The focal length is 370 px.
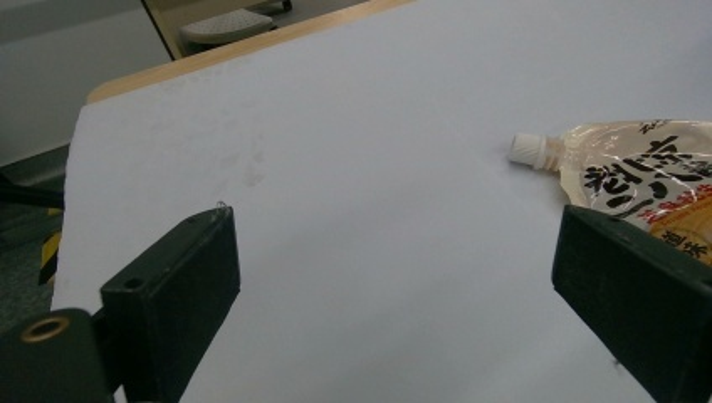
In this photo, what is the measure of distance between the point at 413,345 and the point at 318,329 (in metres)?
0.044

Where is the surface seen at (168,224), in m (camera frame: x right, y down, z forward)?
(-0.115, 0.014, 0.222)

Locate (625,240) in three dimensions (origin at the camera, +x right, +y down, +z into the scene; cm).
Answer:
(5.5, 0.8, 7.4)

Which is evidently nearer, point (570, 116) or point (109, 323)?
point (109, 323)

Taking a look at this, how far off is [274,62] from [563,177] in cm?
26.7

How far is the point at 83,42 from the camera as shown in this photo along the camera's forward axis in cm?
110.2

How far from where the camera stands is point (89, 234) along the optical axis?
8.81 inches

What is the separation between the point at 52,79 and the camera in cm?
112.7

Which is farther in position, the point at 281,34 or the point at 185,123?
the point at 281,34

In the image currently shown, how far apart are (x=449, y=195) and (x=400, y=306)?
75mm

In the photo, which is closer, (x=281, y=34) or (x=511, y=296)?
(x=511, y=296)

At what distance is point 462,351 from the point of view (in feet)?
0.503

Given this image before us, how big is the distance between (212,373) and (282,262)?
60 mm

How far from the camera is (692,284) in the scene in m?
0.060

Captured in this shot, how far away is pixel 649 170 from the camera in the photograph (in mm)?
192

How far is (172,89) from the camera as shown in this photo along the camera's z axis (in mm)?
332

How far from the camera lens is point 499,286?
0.171 m
